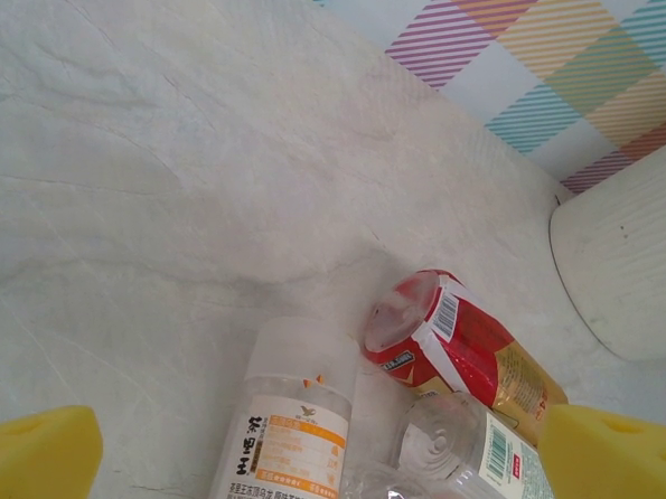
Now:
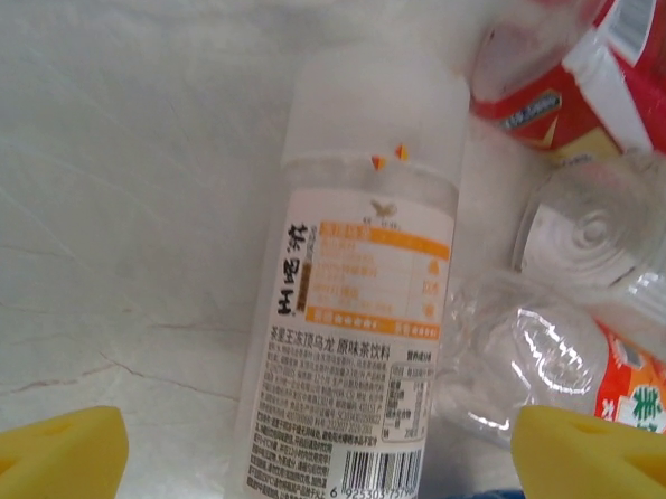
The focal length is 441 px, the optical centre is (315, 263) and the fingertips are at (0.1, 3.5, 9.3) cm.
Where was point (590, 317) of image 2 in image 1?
out of view
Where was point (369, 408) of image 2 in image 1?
out of view
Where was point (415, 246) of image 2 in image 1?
[325, 436]
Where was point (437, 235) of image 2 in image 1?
[338, 431]
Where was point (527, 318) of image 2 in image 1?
[394, 497]
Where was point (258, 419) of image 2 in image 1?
out of view
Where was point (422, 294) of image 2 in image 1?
[327, 467]
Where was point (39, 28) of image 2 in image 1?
[111, 279]
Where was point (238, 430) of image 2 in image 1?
out of view
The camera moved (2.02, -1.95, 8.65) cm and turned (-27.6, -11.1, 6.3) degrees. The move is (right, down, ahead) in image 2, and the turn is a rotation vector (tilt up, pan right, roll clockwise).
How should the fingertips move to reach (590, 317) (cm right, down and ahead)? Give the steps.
Same point in image 1: out of view, so can't triangulate
Estimated depth ≈ 15.1 cm
Right of the camera = (x - centre x) × depth / focal length = (590 - 315) × 15.1 / 441 = 9.4 cm
Down from the camera = (y - centre y) × depth / focal length = (317 - 263) × 15.1 / 441 = 1.8 cm
From the fingertips = (right, down, depth) - fingertips = (9.4, 1.8, 15.1) - (0.1, 3.5, 9.3) = (9.3, -1.7, 5.8) cm
Between the fingers? no
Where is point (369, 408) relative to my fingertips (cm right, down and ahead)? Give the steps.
Same point in image 1: out of view, so can't triangulate
Estimated depth ≈ 11.0 cm
Right of the camera = (x - centre x) × depth / focal length = (369 - 315) × 11.0 / 441 = 1.3 cm
Down from the camera = (y - centre y) × depth / focal length = (408 - 263) × 11.0 / 441 = 3.6 cm
From the fingertips = (right, down, depth) - fingertips = (1.3, 3.6, 11.0) - (0.1, 3.5, 9.3) = (1.2, 0.1, 1.7) cm
Between the fingers? maybe
